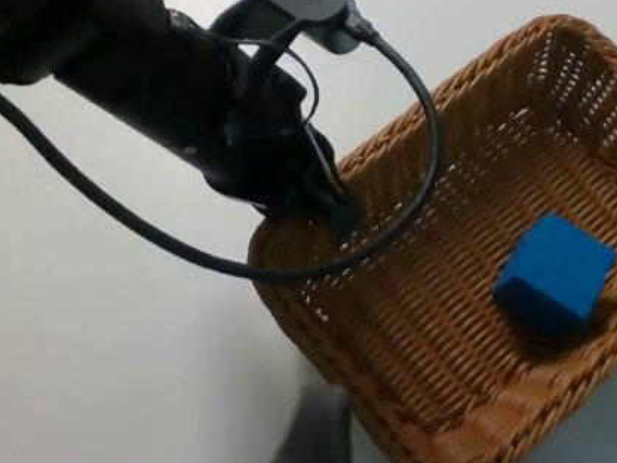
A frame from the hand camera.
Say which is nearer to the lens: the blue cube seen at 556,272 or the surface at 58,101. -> The blue cube seen at 556,272 is nearer the lens.
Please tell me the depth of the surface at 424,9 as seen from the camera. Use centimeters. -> It's roughly 72.9 cm from the lens.
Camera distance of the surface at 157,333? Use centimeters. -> 60.3 cm.
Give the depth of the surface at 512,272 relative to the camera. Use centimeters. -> Roughly 56.2 cm.
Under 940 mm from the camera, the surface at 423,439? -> yes
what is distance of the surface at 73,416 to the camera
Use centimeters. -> I'd estimate 57.9 cm.
